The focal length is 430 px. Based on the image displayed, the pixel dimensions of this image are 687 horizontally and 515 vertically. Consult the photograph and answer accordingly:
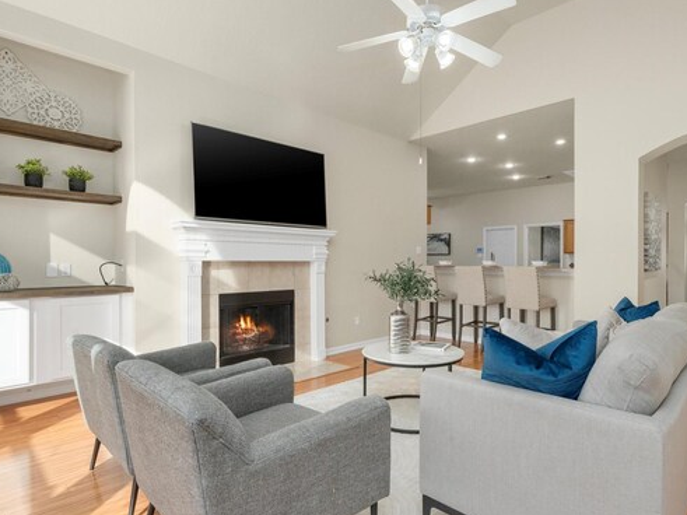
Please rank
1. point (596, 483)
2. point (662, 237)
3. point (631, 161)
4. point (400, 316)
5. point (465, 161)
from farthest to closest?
1. point (465, 161)
2. point (662, 237)
3. point (631, 161)
4. point (400, 316)
5. point (596, 483)

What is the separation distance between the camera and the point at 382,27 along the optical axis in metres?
4.44

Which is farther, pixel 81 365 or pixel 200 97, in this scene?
pixel 200 97

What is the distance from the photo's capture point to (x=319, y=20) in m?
4.18

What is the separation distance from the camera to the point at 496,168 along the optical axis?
7.65m

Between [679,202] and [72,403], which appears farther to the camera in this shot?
[679,202]

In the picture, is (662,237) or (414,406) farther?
(662,237)

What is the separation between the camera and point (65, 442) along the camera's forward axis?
3.00m

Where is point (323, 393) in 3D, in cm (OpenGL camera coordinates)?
(-16, -119, -380)

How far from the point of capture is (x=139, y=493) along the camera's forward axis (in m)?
2.34

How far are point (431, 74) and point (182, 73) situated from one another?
2768 millimetres

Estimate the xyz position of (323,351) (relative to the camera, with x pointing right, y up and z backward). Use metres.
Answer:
(-0.21, -1.11, -5.13)

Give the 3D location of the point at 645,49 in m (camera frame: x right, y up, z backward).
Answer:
(2.99, 2.05, -4.05)

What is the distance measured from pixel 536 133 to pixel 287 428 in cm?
550

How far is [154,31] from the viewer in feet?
12.8

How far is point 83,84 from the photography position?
4174mm

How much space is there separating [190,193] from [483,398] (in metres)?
3.54

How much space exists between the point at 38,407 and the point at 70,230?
4.94 feet

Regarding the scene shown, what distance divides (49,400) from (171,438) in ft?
10.5

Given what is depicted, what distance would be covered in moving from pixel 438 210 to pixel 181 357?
9.02m

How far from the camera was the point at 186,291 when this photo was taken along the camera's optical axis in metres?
4.14

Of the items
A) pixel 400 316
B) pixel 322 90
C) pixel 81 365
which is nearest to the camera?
pixel 81 365

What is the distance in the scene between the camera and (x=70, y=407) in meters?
3.67
